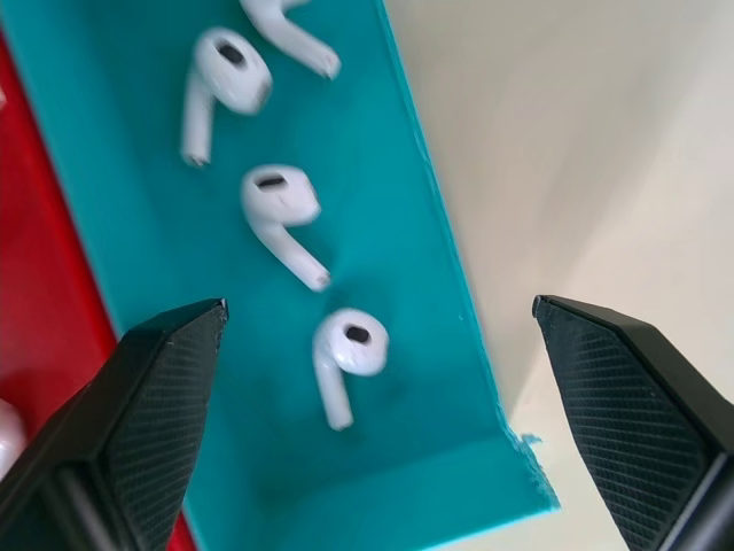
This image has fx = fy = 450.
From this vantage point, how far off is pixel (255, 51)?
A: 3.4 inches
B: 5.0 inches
B

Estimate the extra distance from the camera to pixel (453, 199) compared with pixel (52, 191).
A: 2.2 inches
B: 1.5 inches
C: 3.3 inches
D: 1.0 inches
B

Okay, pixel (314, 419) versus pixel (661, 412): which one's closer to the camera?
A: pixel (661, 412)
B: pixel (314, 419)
A

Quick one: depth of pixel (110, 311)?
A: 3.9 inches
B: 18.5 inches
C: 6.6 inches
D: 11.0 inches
A

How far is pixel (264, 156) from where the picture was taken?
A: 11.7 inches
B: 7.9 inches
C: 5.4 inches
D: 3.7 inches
C

